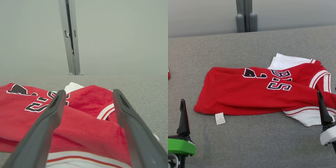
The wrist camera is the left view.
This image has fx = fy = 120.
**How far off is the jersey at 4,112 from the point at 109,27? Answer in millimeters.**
roughly 606 millimeters

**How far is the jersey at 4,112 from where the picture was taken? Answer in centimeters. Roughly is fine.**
roughly 24 centimeters

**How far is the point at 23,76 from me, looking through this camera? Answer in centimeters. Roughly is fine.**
roughly 47 centimeters

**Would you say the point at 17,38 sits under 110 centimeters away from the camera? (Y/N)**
Y

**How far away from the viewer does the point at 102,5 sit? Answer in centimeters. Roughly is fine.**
roughly 58 centimeters

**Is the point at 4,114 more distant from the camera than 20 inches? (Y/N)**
N

